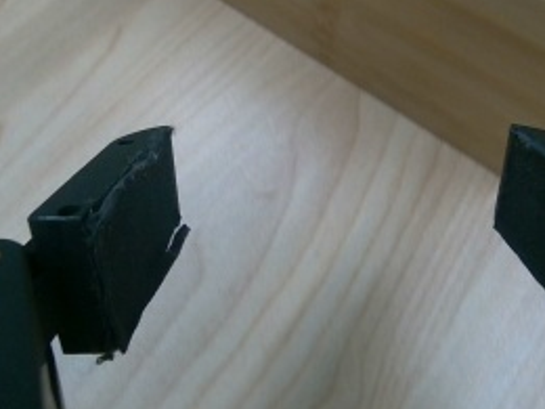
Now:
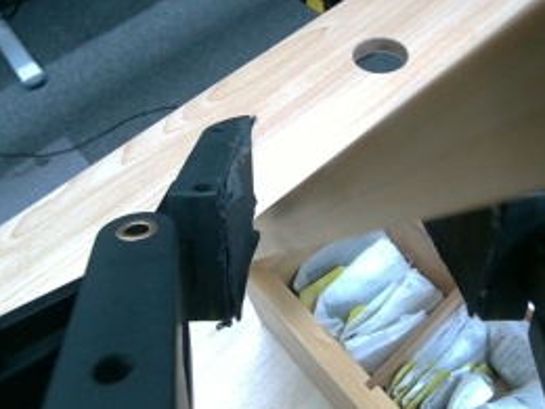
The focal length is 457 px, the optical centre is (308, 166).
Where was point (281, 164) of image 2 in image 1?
out of view
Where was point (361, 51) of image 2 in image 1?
out of view
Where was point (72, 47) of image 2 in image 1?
out of view
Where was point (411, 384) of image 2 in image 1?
out of view
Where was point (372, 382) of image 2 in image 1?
out of view
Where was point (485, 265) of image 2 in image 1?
on the gripper
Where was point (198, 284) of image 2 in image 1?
on the gripper
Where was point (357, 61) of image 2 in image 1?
out of view
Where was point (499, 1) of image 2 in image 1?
out of view
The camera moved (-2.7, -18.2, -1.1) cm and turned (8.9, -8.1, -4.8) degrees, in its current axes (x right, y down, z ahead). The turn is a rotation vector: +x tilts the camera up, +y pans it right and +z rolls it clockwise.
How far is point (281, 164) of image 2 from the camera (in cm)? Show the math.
In image 1: out of view, so can't triangulate
Depth by eye ≈ 34.6 cm
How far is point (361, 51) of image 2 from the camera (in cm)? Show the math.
In image 1: out of view, so can't triangulate
Depth by eye ≈ 42.1 cm
